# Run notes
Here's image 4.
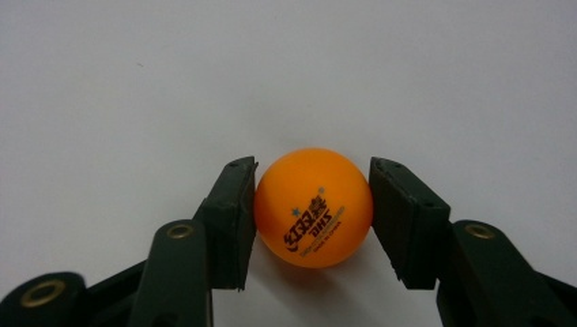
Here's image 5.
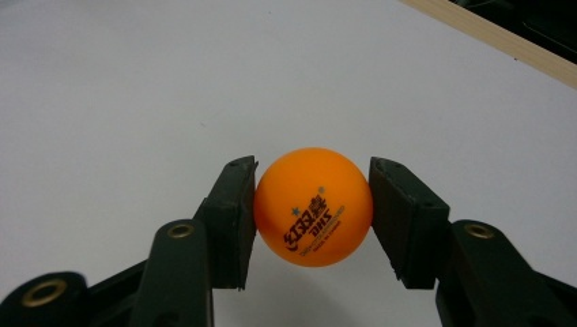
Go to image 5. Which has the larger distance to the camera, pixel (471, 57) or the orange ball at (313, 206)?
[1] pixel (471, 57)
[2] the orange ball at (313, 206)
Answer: 1
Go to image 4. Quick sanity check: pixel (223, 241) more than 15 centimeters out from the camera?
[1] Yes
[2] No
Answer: 2
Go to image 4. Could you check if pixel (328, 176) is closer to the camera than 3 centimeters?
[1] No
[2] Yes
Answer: 1
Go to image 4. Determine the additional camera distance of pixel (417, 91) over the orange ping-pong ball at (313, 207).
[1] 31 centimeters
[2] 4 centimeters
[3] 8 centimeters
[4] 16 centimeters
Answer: 3
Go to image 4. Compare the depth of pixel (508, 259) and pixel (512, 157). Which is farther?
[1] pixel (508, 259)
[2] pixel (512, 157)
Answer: 2
